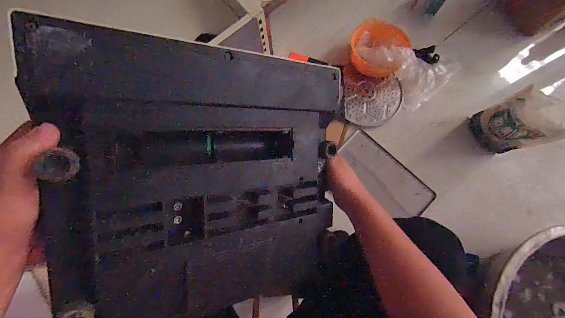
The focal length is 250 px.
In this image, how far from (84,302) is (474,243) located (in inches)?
40.17

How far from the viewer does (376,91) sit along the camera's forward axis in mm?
864

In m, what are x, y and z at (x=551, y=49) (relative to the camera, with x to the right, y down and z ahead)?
(1.043, -0.426, 0.970)

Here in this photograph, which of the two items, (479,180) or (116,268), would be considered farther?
(479,180)

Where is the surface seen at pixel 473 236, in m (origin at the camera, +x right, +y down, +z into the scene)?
(0.639, 0.260, 0.837)

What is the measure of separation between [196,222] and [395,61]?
29.89 inches

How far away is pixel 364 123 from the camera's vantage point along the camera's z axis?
842 mm

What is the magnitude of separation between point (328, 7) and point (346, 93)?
301 mm

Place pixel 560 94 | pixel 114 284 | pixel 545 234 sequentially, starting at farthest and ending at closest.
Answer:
pixel 560 94 → pixel 545 234 → pixel 114 284

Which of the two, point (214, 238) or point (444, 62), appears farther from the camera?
point (444, 62)

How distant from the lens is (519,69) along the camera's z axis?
106.8 cm

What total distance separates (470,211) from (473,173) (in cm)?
13.5

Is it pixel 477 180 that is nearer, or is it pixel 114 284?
pixel 114 284

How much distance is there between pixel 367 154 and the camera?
0.831 meters

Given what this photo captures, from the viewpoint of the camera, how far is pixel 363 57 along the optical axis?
32.99 inches

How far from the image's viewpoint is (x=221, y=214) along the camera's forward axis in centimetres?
30.8

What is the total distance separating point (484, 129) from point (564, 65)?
680 mm

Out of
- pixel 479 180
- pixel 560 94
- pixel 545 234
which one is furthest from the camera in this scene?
pixel 560 94

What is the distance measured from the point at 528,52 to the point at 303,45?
0.975 metres

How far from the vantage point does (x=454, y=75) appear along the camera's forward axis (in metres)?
0.822

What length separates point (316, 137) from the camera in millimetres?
354

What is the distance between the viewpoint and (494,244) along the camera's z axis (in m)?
0.770

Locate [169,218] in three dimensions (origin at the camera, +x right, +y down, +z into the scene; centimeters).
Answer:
(-12.6, 6.7, 27.9)
